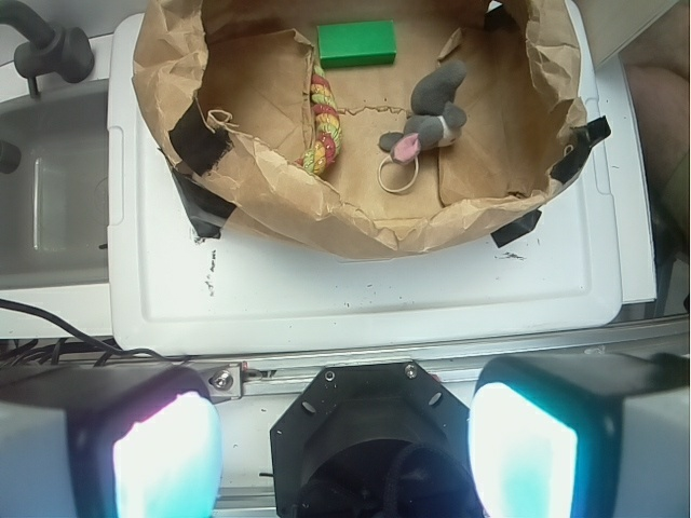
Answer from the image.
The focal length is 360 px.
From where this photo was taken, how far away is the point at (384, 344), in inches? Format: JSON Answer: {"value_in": 11}
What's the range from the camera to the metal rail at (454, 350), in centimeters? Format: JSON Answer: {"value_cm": 28}
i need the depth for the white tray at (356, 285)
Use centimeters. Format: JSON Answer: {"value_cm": 28}
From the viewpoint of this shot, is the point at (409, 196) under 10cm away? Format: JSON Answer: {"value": false}
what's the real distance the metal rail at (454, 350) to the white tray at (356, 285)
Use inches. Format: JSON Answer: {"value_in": 4}
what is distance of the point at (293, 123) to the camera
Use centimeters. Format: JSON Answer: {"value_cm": 28}
